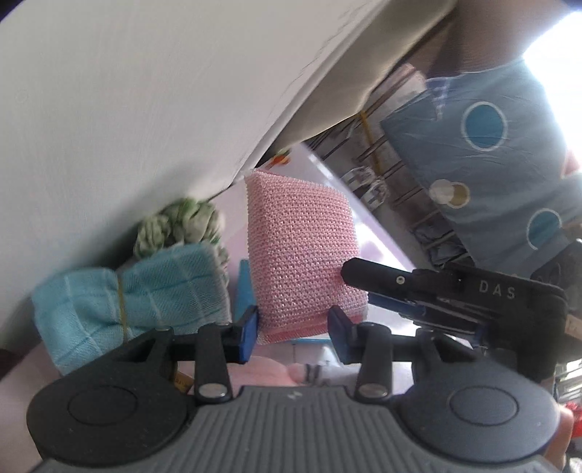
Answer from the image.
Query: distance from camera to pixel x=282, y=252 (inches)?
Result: Pixel x=282, y=252 sits about 5.6 inches away.
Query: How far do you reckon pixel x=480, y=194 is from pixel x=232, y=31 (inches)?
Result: Around 51.3 inches.
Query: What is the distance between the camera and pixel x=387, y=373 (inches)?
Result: About 2.6 inches.
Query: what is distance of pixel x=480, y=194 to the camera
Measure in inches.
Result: Its depth is about 40.4 inches.
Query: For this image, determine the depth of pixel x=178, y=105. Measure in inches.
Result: 4.1 inches, roughly.
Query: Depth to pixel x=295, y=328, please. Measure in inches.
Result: Depth: 5.5 inches.
